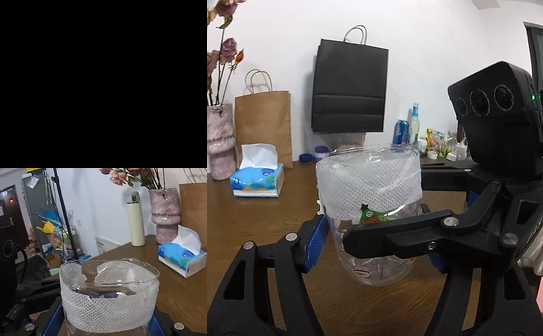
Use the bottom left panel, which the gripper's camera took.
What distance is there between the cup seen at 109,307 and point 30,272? 113.5cm or so.
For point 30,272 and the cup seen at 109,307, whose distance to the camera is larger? point 30,272
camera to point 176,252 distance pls It's roughly 37.4cm from the lens.
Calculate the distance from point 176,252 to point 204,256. That's roughly 9.2cm.
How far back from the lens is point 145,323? Close to 8.8cm.
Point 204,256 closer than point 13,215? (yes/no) Yes.
